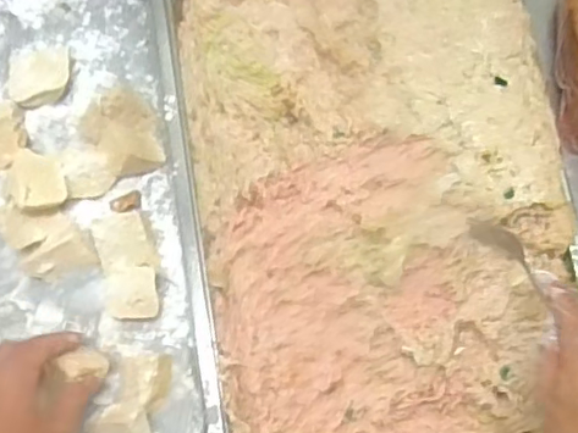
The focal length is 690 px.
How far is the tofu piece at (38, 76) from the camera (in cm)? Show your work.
Edge pixels: (7, 75), (71, 75)
Actual size: about 5.8 cm
Size in the image = 71 - 7 = 64 px
Distance = focal length * actual size / size in the image = 690 * 5.8 / 64 = 62.5 cm
